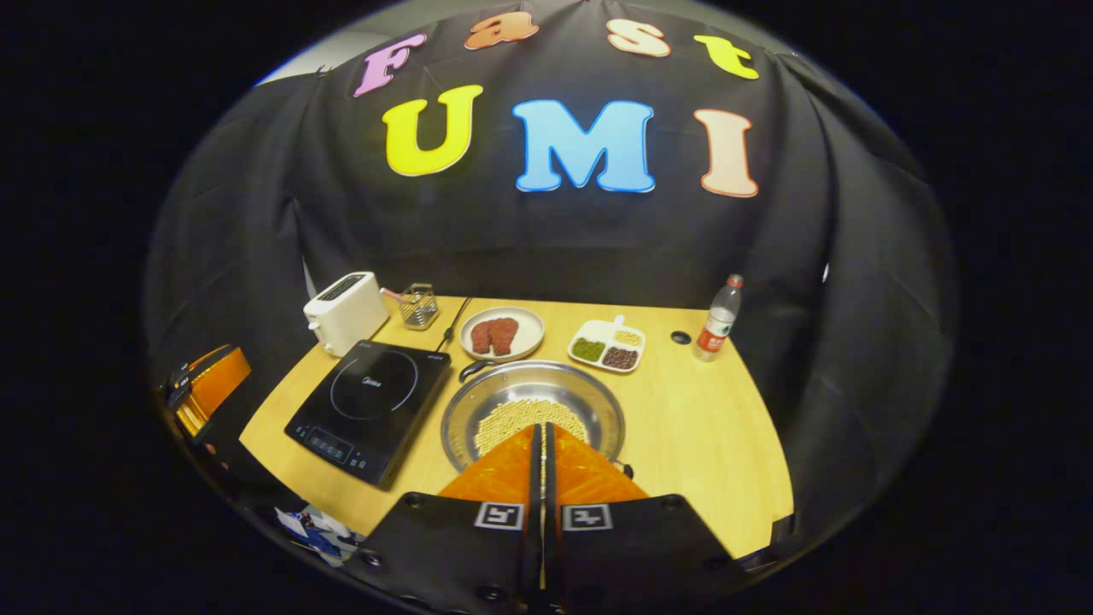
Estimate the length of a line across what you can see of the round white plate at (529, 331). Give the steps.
True span ~ 21.0 cm
Opposite edges: (458, 334), (543, 334)
Apparent span = 543 - 458 = 85 px
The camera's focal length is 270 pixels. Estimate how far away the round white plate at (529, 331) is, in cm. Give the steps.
Distance from the camera = focal length * true span / apparent span = 270 * 21.0 / 85 = 66.7 cm
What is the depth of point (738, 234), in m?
0.604
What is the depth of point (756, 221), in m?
0.568
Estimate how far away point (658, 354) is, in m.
0.586
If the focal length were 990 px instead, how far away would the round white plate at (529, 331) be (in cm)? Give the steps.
Distance from the camera = focal length * true span / apparent span = 990 * 21.0 / 85 = 244.6 cm
